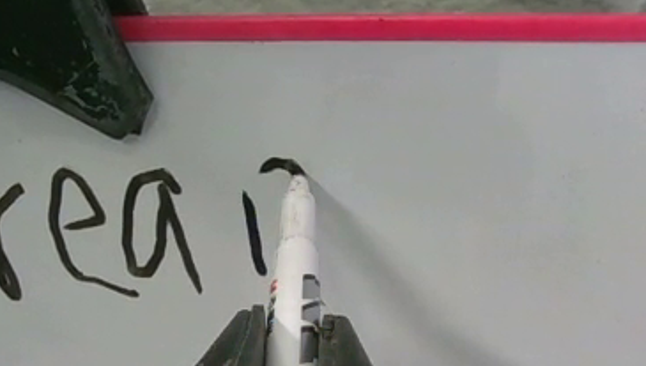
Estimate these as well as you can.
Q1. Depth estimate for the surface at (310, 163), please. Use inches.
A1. 7.5 in

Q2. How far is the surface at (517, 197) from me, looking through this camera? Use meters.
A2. 0.186 m

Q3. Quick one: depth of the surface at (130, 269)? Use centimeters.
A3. 20.5 cm

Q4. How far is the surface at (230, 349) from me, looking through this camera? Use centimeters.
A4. 12.1 cm

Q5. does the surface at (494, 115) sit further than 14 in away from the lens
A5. No

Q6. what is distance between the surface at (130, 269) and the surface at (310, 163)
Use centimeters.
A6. 5.8 cm

